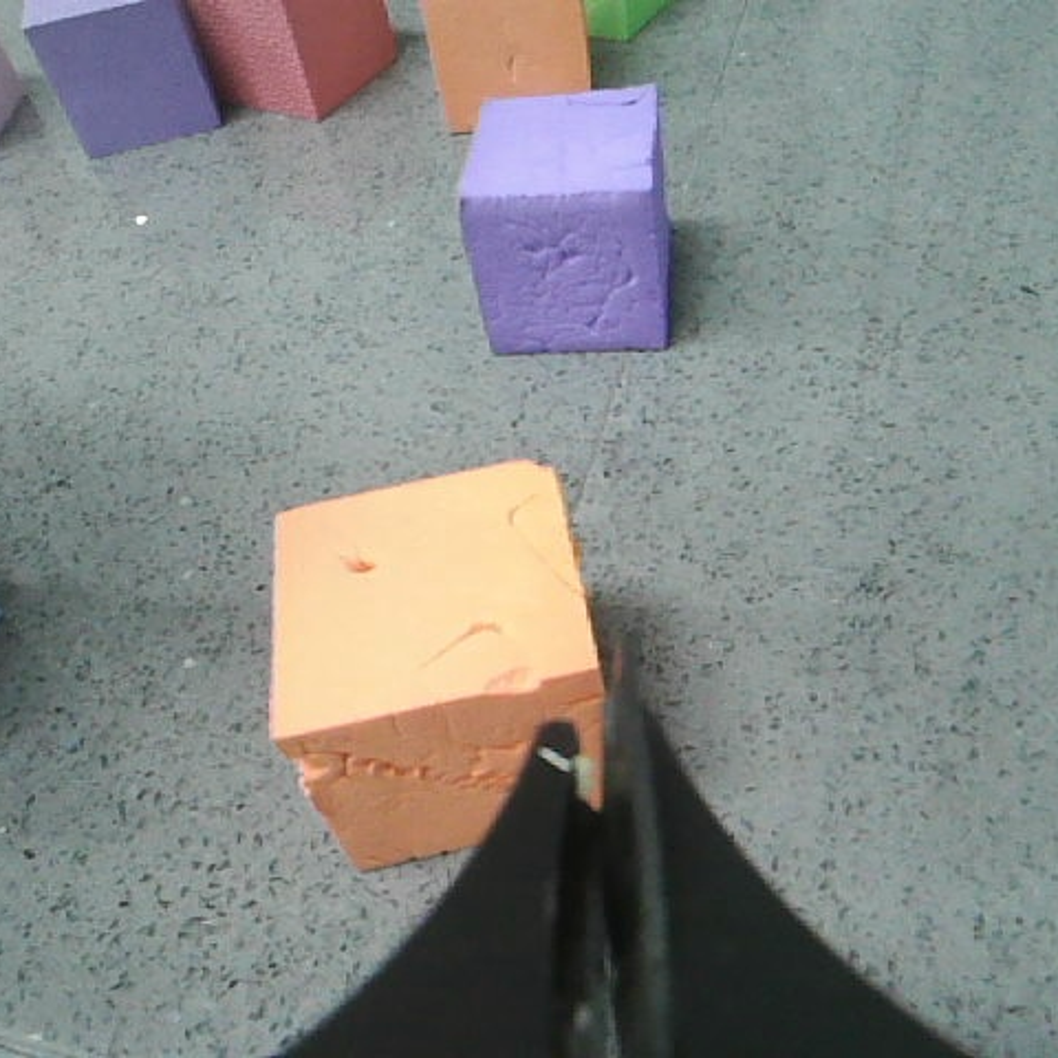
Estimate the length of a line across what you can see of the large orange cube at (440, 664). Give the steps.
Physical size ≈ 6.3 cm
Endpoints: (271, 701), (592, 632)
Size in the image = √((592 - 271)² + (701 - 632)²) = 328 px
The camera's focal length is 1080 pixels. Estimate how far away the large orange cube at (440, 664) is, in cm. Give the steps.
Depth = focal length · physical size / size in the image = 1080 · 6.3 / 328 = 20.7 cm
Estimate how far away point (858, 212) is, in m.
0.393
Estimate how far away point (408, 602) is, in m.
0.220
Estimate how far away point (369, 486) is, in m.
0.328
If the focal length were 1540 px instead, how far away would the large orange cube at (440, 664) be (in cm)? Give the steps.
Depth = focal length · physical size / size in the image = 1540 · 6.3 / 328 = 29.6 cm
